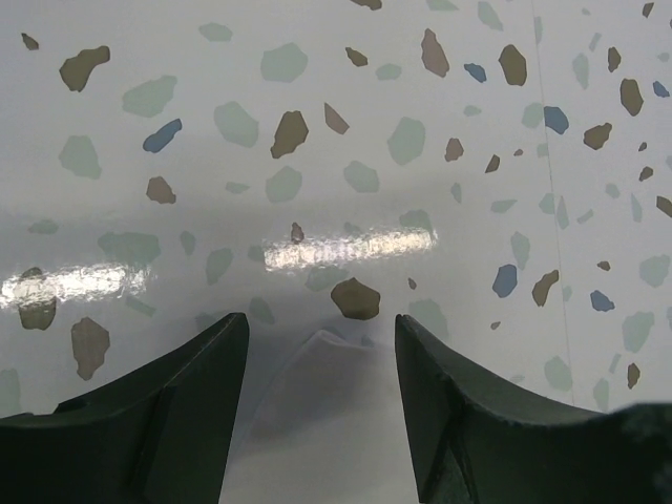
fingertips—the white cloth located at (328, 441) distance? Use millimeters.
About 52 millimeters from the white cloth located at (328, 441).

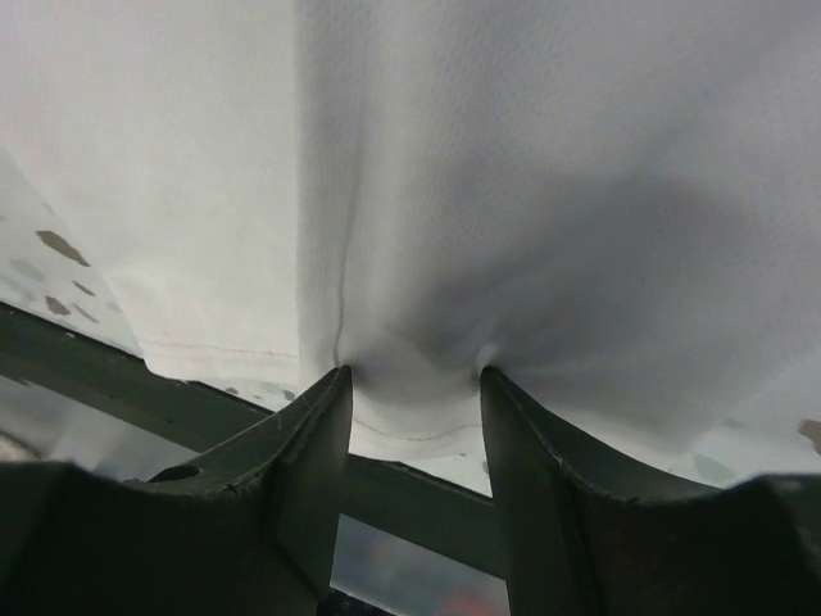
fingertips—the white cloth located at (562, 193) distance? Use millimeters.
About 73 millimeters from the white cloth located at (562, 193).

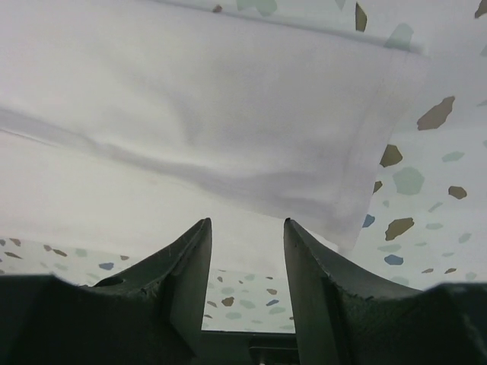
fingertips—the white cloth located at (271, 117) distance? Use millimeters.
About 68 millimeters from the white cloth located at (271, 117).

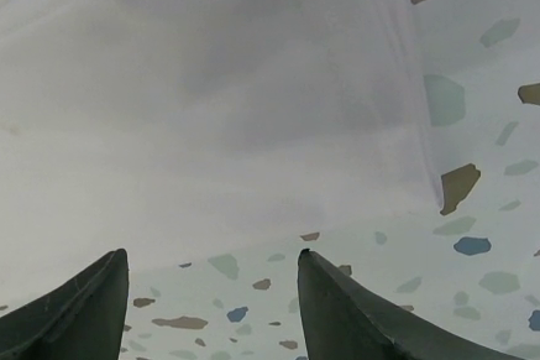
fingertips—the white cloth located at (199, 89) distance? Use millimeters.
About 63 millimeters from the white cloth located at (199, 89).

